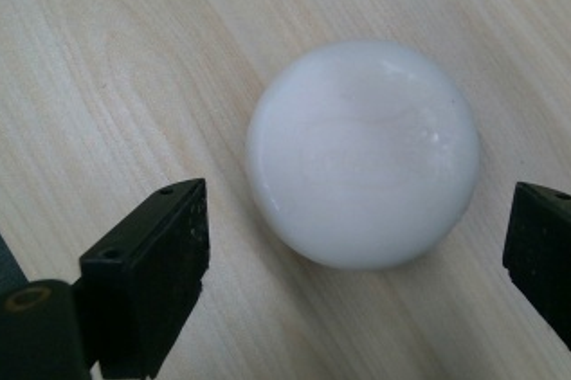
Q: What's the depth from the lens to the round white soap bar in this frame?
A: 0.10 meters
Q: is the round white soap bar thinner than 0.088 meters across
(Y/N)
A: Y
